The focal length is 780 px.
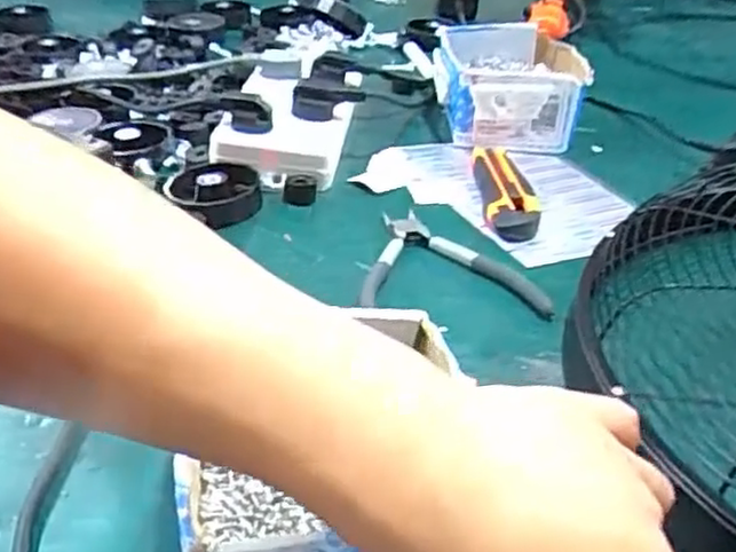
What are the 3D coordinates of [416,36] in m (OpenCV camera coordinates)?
(0.054, -0.270, 0.885)

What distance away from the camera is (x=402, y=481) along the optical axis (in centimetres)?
18.3

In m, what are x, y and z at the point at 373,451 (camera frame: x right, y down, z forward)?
(0.001, 0.040, 0.180)

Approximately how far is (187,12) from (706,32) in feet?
2.136

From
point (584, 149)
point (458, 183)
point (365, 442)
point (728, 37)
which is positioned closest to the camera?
point (365, 442)

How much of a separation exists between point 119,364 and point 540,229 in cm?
44.8

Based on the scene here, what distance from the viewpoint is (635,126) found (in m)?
0.743

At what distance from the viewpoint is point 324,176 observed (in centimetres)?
59.4

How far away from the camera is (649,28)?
102.6 cm

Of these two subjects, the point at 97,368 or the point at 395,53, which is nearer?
the point at 97,368

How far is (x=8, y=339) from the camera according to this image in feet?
0.589

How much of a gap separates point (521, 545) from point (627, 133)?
2.024 ft

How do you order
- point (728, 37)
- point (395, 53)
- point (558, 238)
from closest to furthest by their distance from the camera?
1. point (558, 238)
2. point (395, 53)
3. point (728, 37)

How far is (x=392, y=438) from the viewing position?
180 millimetres

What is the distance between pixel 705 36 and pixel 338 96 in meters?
0.596

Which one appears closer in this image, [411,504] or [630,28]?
[411,504]

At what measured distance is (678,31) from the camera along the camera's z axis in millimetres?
1015

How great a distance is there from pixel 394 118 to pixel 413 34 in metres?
0.197

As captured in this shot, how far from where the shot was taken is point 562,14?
3.039 feet

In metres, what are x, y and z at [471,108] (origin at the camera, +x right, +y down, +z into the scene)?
(0.088, -0.144, 0.673)

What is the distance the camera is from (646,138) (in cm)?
72.6

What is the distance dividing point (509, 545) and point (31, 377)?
12.3 centimetres

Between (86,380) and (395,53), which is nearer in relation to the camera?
(86,380)
